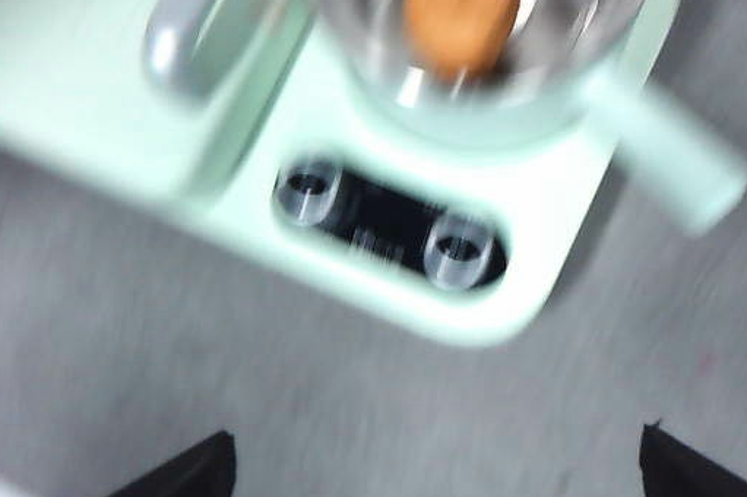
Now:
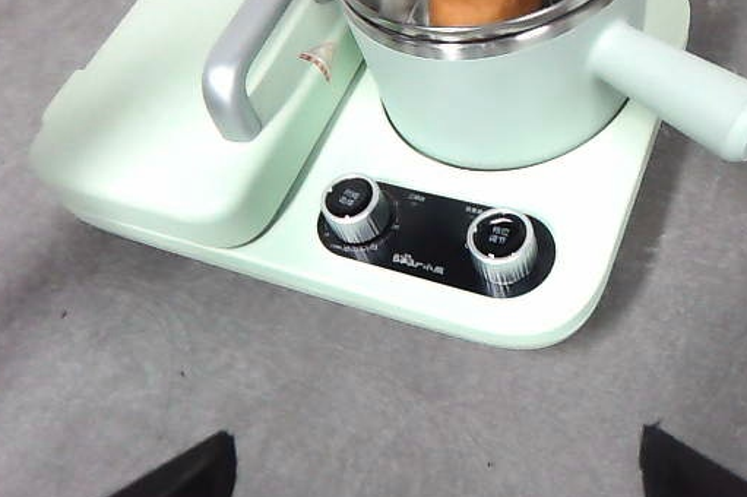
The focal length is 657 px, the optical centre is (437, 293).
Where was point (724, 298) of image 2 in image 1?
[653, 296]
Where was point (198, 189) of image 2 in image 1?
[144, 153]
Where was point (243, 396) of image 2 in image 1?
[197, 338]
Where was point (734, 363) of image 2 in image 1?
[649, 359]
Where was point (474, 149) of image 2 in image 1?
[440, 145]
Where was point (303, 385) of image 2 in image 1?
[256, 333]
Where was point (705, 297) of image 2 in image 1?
[636, 293]
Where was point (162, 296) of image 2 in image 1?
[105, 218]
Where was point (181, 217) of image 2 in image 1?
[128, 180]
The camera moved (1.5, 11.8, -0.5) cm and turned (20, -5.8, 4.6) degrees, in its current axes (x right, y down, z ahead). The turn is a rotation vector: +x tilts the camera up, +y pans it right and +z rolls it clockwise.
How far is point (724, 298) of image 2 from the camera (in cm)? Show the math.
Same point in image 1: (653, 296)
Lens distortion: small
Without the rotation = (653, 296) rotated by (-20, 5.8, -4.6) degrees = (756, 518)
Disparity in y = 518 − 298 = 220 px
Pixels from centre = 518 − 293 = 225 px
Depth = (focal length × move down − pixels from centre × move ahead) ÷ disparity = (657 × 11.8 − 225 × (-0.5)) ÷ 220 = (7752.6 − (-112.5)) ÷ 220 = 7865.1 ÷ 220 = 35.8 cm
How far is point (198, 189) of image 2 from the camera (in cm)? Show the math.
Same point in image 1: (144, 153)
Lens distortion: small
Without the rotation = (144, 153) rotated by (-20, 5.8, -4.6) degrees = (222, 406)
Disparity in y = 406 − 189 = 217 px
Pixels from centre = 406 − 293 = 113 px
Depth = (focal length × move down − pixels from centre × move ahead) ÷ disparity = (657 × 11.8 − 113 × (-0.5)) ÷ 217 = (7752.6 − (-56.5)) ÷ 217 = 7809.1 ÷ 217 = 36.0 cm
